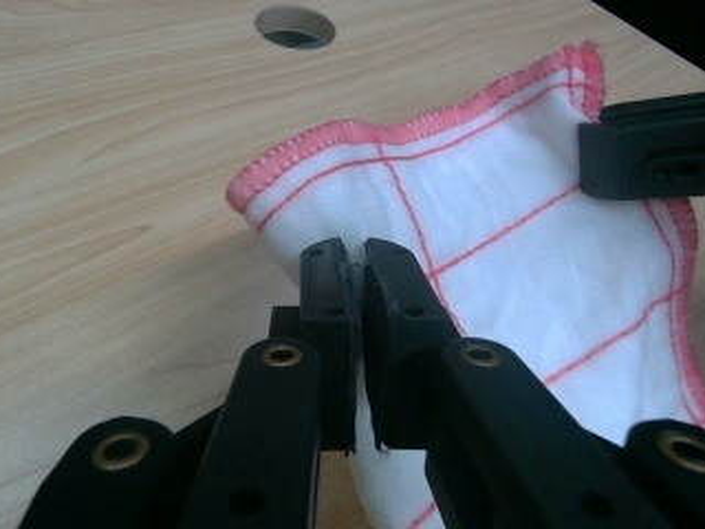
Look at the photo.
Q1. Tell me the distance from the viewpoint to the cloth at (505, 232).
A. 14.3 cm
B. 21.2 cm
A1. A

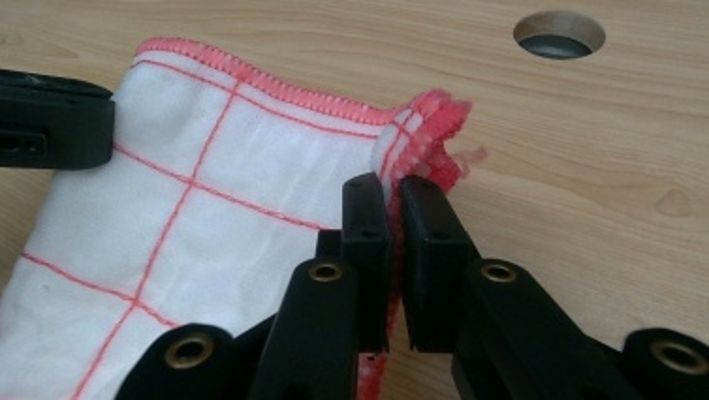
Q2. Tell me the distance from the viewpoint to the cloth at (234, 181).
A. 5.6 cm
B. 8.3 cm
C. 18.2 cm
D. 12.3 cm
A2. D

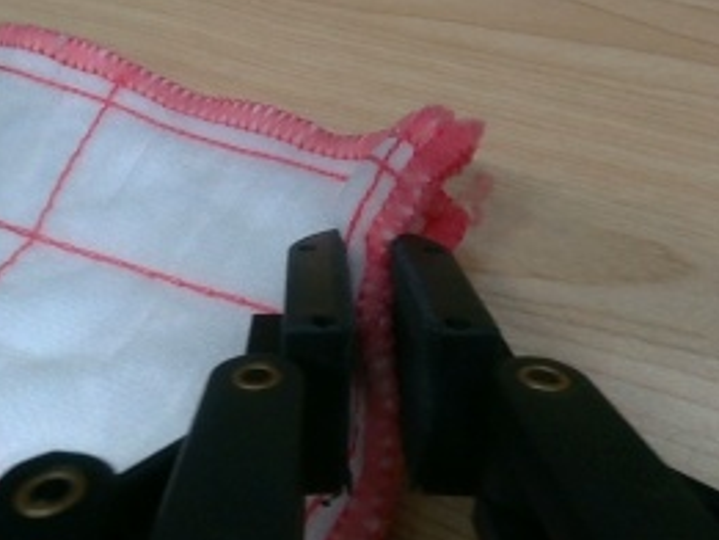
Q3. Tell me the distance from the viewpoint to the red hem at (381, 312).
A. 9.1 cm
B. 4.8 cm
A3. A

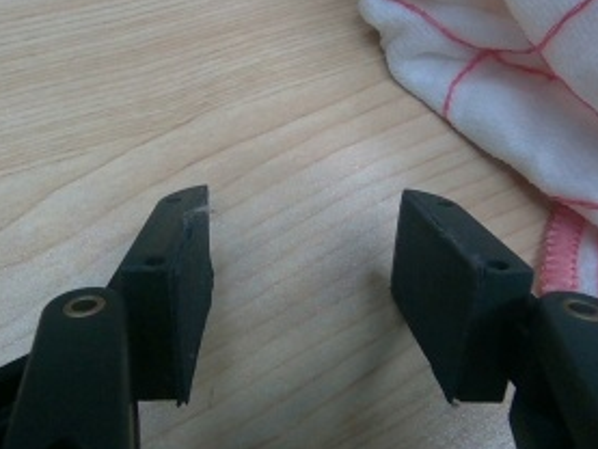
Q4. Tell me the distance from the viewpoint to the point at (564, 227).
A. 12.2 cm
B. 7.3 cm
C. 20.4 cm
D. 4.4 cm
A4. A

